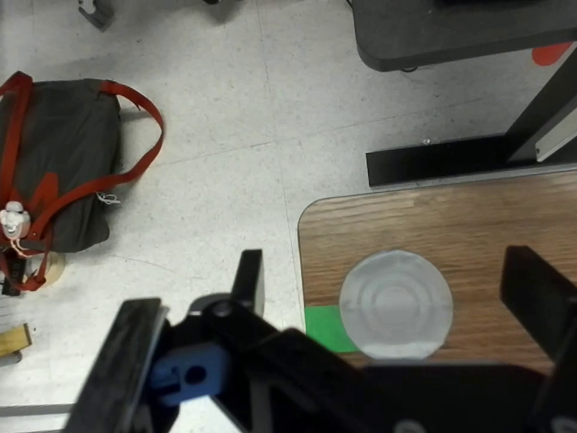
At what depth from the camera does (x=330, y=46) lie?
3.212 ft

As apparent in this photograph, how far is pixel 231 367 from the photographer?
112 mm

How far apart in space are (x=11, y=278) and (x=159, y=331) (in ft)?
3.32

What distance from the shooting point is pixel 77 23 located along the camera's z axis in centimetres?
115.3

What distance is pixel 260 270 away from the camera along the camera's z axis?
14.0 centimetres

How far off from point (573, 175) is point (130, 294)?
3.155ft

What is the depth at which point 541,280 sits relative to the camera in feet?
0.44

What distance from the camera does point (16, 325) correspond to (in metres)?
1.07

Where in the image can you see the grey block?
(396, 305)

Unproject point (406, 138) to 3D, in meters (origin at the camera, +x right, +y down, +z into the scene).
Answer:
(0.247, -0.163, 0.913)

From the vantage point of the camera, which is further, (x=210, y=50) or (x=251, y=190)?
(x=210, y=50)

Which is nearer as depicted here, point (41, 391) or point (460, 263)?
point (460, 263)

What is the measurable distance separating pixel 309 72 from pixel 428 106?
272mm

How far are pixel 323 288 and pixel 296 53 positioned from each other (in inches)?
33.94

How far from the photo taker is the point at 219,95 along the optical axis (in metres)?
1.03

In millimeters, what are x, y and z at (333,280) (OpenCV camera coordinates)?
(24, 34, 236)

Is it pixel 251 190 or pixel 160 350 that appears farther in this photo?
pixel 251 190

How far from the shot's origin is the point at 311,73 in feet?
3.22
